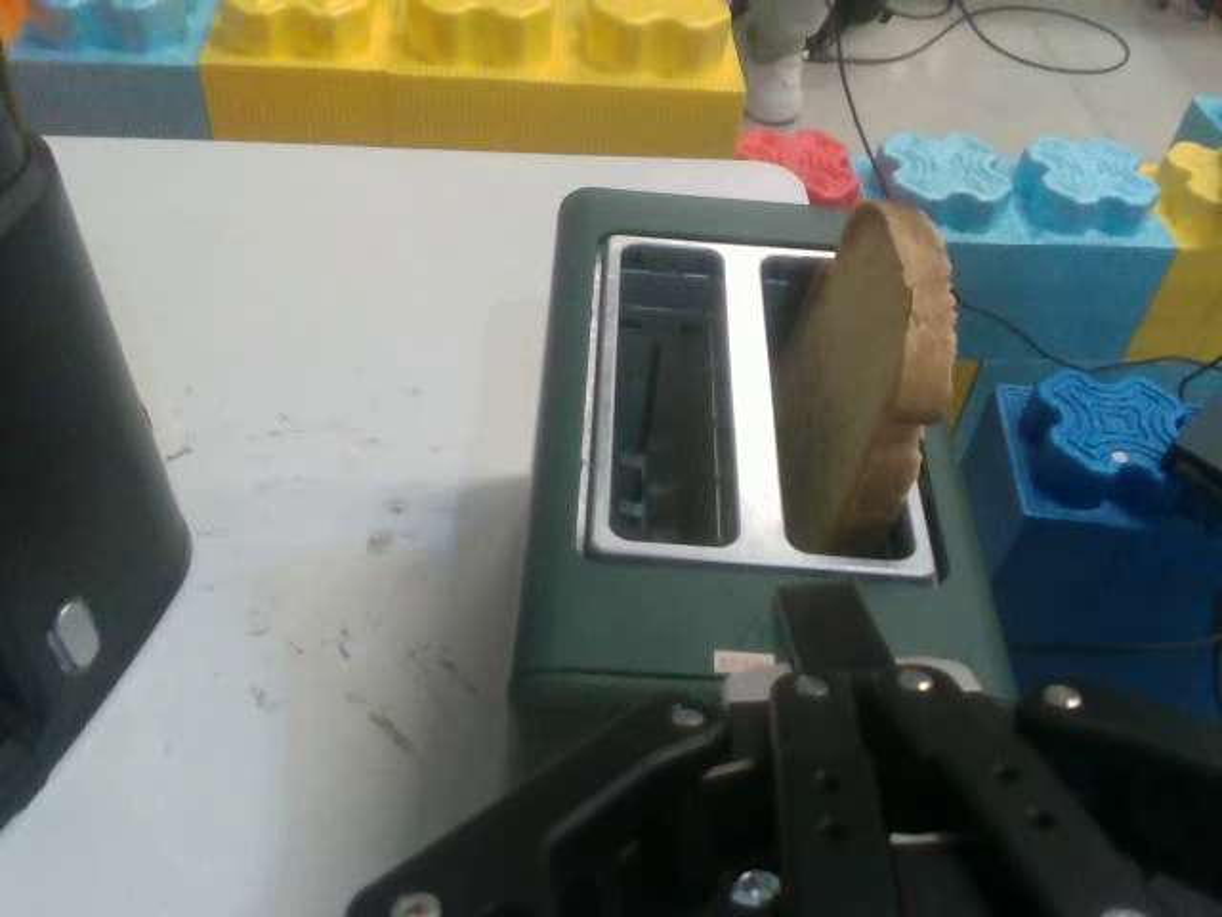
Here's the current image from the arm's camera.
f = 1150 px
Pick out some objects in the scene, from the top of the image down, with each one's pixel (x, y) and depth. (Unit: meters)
- blue toy block: [81, 67], 0.967 m
- yellow toy block: [598, 77], 1.009 m
- red toy block: [821, 161], 1.187 m
- blue toy block: [1064, 241], 1.177 m
- bread slice: [867, 360], 0.335 m
- yellow toy block: [965, 371], 1.281 m
- blue toy block: [990, 375], 1.287 m
- green toaster: [659, 551], 0.307 m
- blue toy block: [1093, 554], 0.931 m

